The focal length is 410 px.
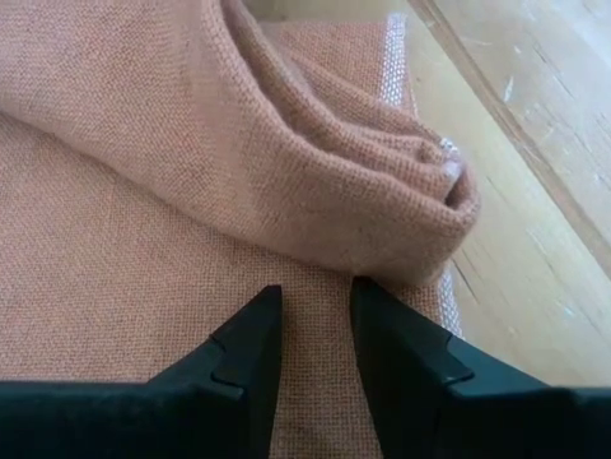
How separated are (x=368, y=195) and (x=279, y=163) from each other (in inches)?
0.81

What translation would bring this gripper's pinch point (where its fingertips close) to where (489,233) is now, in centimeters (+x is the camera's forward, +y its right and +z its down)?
(0.7, 4.7, -1.9)

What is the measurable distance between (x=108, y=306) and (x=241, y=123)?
0.063m

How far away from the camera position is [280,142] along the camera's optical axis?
8.7 cm

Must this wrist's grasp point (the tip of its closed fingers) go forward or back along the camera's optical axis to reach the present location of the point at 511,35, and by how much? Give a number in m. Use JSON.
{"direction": "forward", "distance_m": 0.038}

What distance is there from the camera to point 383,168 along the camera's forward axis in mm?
97

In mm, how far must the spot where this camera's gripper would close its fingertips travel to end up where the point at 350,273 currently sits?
12

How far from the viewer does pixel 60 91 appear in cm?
11.4

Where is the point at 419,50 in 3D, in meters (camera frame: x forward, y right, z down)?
(0.147, 0.040, -0.063)

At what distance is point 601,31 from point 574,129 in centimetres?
4.5

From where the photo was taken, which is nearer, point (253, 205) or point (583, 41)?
point (253, 205)

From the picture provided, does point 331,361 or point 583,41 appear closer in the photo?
point 331,361

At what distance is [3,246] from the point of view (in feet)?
0.382

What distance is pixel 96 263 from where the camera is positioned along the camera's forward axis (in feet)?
0.380

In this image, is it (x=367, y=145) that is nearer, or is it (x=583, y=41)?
(x=367, y=145)

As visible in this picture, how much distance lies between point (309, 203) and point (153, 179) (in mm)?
48

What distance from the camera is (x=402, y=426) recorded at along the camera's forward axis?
0.243ft

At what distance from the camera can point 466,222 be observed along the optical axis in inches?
3.65

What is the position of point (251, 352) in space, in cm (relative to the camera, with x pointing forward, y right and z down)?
(6.7, -0.9, 2.0)

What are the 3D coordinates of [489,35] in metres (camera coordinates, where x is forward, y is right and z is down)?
(0.149, 0.065, -0.068)

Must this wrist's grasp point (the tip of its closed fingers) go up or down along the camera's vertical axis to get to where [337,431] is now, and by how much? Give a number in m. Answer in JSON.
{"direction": "down", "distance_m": 0.028}

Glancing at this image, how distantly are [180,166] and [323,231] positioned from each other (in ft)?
0.141

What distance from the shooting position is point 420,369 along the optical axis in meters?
0.067

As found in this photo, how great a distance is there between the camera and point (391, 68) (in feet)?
0.423

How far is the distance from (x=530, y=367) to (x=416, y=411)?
0.049 metres
